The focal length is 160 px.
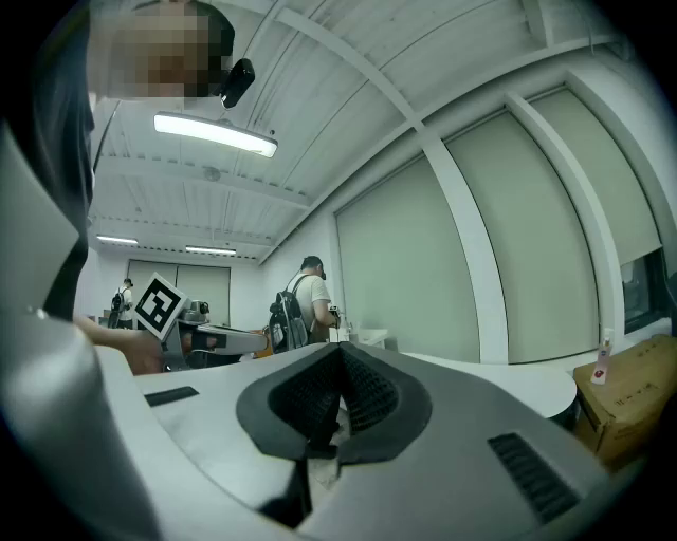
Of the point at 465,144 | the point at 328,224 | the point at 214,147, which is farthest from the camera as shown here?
the point at 328,224

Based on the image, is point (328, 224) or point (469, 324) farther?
point (328, 224)

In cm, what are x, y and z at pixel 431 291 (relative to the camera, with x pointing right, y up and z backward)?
(85.2, -21.8, -134.7)

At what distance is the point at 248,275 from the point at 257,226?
2.806 meters

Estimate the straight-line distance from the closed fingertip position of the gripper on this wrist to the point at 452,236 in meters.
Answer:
1.530

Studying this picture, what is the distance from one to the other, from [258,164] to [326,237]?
140.9cm

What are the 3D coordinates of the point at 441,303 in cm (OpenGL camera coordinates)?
(91.4, -32.4, -126.0)

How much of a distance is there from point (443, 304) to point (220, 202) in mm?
3527

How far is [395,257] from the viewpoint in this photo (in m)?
1.677

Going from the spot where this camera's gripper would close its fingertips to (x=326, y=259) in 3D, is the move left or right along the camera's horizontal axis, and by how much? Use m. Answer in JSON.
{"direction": "left", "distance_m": 0.183}

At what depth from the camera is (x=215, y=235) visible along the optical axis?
323.5 centimetres

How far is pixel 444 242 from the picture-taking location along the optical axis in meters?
1.270

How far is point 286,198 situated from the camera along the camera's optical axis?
7.601 ft

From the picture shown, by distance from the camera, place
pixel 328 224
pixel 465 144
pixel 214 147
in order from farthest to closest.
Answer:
1. pixel 328 224
2. pixel 214 147
3. pixel 465 144

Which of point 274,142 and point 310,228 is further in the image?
point 310,228

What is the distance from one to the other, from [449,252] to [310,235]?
222.8 cm

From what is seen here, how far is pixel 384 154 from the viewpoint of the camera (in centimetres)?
159.7

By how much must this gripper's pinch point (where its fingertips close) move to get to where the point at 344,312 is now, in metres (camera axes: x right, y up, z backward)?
(0.084, -0.584, -2.110)

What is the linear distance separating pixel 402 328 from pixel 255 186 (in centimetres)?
263.2

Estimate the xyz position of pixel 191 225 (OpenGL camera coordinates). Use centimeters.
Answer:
(-329.8, 94.4, -276.8)

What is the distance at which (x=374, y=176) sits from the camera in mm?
1794

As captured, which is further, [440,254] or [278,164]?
[278,164]

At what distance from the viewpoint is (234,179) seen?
5.907ft

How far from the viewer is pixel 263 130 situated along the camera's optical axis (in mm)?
1298

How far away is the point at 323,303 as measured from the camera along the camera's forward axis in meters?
1.023

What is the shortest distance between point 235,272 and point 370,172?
217.62 inches

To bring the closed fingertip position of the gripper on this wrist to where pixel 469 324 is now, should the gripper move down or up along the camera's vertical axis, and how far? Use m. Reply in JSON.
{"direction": "down", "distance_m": 0.419}
